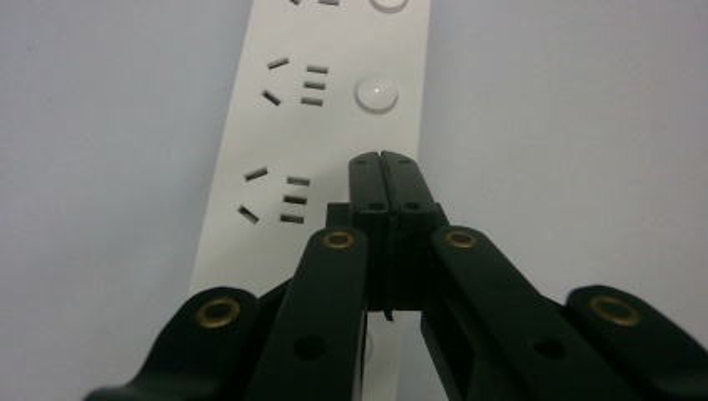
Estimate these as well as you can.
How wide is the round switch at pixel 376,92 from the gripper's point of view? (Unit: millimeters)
15 millimeters
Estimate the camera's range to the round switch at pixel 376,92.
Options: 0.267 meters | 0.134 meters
0.134 meters
